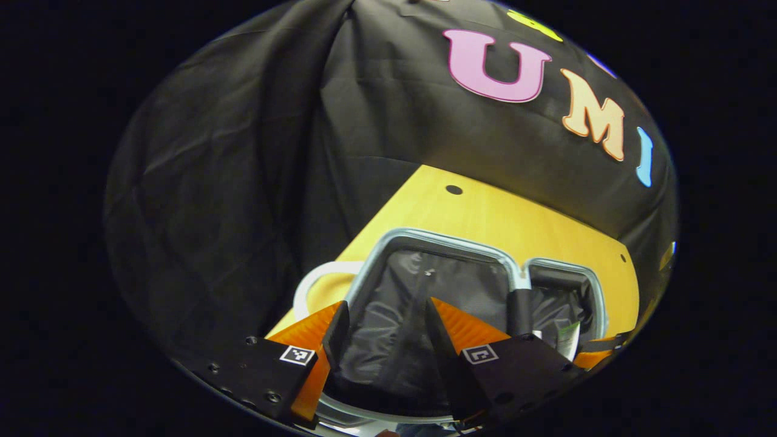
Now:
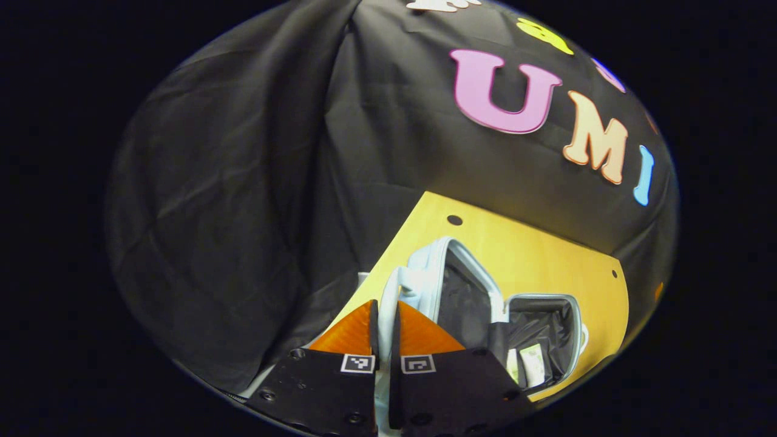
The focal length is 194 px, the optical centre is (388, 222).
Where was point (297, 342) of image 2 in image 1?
hidden
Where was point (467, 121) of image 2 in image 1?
[463, 90]
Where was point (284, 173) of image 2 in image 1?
[275, 139]
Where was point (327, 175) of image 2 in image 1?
[320, 148]
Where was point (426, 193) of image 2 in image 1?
[422, 166]
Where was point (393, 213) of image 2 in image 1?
[388, 190]
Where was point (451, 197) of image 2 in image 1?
[449, 171]
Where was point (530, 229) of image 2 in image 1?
[533, 204]
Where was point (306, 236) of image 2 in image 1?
[295, 211]
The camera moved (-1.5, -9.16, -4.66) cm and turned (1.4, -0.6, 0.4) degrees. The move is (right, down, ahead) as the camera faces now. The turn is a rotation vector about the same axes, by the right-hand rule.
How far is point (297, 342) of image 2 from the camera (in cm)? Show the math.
In image 1: hidden, so can't triangulate
Depth ≈ 68.0 cm
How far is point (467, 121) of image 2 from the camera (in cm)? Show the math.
In image 1: (463, 90)
Lens distortion: too large to triangulate
Depth ≈ 48.4 cm
